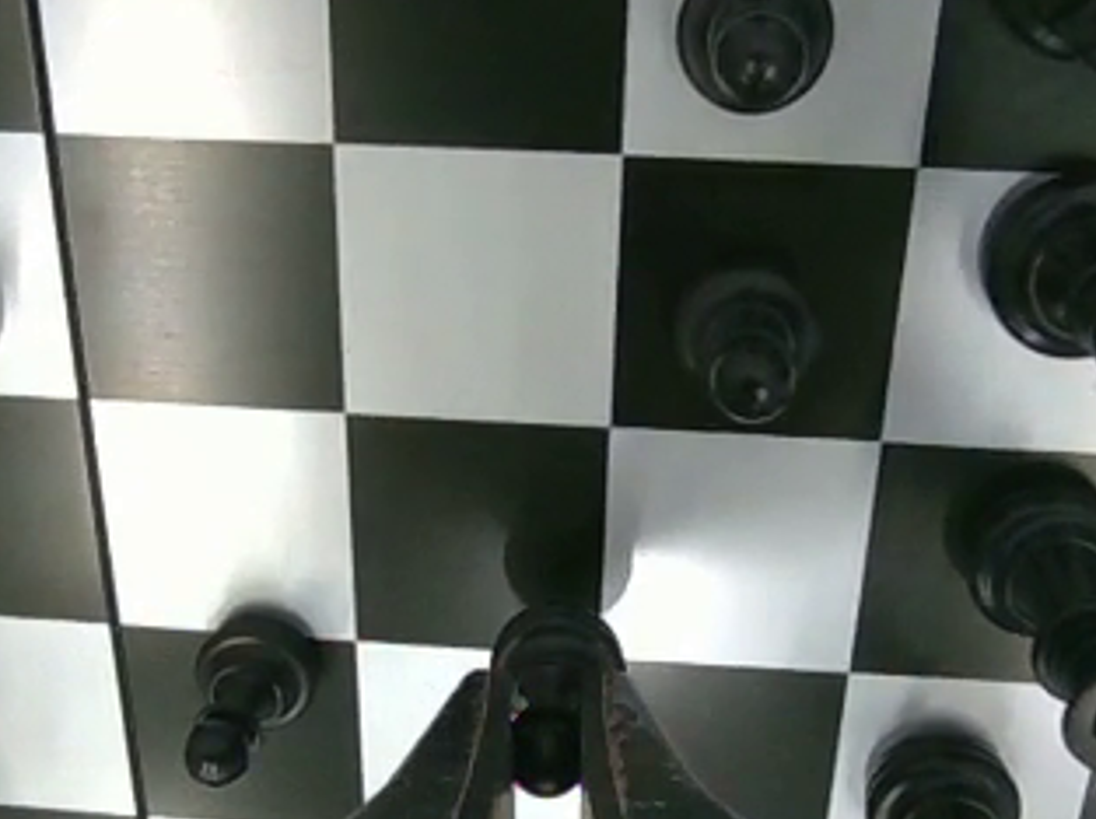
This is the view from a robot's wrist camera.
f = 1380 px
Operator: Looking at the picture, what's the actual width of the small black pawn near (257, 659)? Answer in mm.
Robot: 13 mm
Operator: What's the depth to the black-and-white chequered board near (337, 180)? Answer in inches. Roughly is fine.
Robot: 6 in
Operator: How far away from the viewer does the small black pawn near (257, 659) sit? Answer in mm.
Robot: 174 mm
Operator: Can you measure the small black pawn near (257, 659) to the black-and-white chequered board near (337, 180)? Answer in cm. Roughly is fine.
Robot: 6 cm
